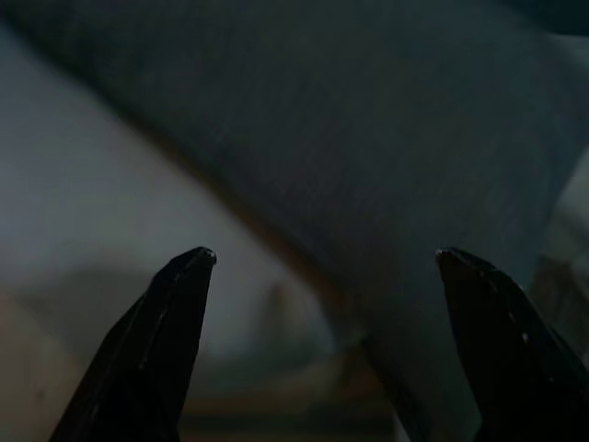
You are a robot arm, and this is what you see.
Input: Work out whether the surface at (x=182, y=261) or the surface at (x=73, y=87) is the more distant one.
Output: The surface at (x=73, y=87).
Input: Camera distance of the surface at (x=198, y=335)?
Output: About 100 mm.
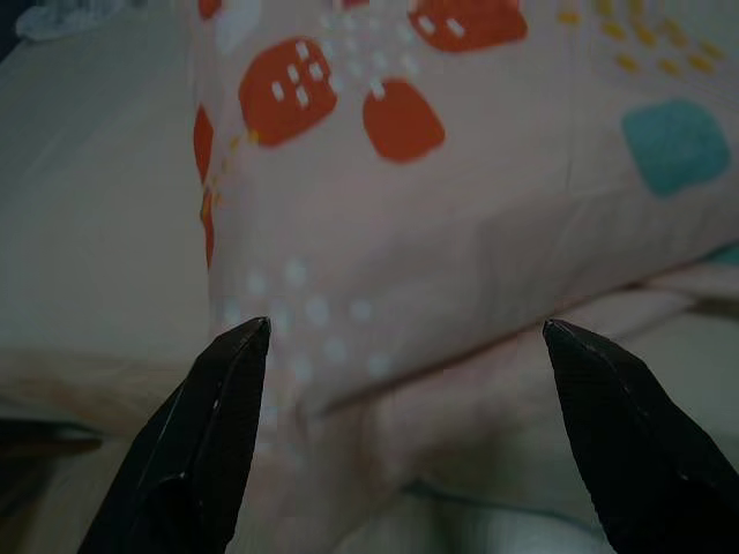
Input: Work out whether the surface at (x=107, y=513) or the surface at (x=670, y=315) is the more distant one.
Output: The surface at (x=670, y=315).
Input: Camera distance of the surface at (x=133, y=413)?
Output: About 418 mm.
